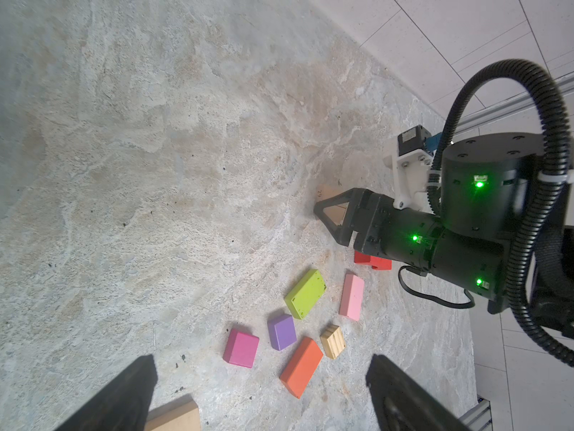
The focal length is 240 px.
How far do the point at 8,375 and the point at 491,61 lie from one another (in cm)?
89.5

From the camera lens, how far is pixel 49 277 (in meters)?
0.166

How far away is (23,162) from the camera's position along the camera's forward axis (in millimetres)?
168

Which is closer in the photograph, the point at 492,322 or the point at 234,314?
the point at 234,314

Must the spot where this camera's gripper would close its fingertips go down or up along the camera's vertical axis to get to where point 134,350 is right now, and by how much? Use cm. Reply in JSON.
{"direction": "down", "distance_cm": 5.5}

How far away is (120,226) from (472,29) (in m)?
0.699

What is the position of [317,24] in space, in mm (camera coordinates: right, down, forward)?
(49, -304, 440)

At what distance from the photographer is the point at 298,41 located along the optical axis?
0.400 meters

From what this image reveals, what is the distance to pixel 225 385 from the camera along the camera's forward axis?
0.240m

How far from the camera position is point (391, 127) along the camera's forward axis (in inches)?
21.95

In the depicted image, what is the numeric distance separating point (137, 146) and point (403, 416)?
262 mm

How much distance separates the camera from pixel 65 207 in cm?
18.0

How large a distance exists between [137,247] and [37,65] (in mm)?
160

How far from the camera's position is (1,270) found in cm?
15.0

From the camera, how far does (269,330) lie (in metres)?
0.282

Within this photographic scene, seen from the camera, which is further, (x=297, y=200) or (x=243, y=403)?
(x=297, y=200)

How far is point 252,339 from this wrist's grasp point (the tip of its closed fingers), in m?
0.177

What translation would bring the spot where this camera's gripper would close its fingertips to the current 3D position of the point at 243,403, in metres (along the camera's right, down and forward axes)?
(-0.038, 0.135, 0.158)

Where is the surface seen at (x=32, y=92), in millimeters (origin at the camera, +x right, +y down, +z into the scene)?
(-206, -94, 179)

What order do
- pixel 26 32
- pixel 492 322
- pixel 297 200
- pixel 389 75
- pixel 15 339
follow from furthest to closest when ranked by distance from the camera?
pixel 492 322 → pixel 389 75 → pixel 297 200 → pixel 26 32 → pixel 15 339

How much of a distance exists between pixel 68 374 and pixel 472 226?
34.2 centimetres

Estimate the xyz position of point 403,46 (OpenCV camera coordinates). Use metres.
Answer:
(0.241, -0.329, 0.558)

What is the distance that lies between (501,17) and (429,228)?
0.501 m

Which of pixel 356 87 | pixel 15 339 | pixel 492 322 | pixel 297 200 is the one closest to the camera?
pixel 15 339

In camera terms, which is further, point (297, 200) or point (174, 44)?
point (297, 200)

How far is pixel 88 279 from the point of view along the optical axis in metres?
0.181

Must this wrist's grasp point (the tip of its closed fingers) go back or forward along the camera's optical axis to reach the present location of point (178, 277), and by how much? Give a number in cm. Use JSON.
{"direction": "forward", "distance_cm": 13.7}
